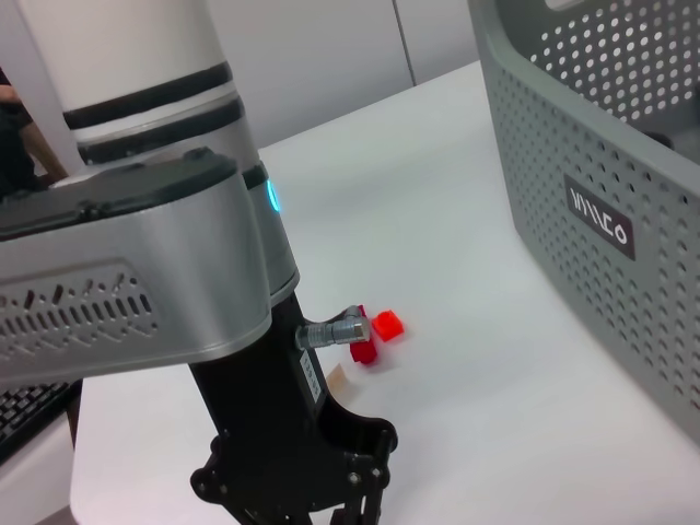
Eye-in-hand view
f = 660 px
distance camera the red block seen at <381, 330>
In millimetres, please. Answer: About 424 millimetres.
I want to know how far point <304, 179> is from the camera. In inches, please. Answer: It's roughly 24.8 inches from the lens.
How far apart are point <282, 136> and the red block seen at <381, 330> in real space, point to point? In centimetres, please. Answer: They're about 40.1 centimetres apart.
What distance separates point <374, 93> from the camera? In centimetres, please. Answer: Maybe 75.6 centimetres.
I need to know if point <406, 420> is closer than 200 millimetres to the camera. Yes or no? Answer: No.
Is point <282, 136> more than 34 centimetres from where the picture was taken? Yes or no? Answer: Yes.
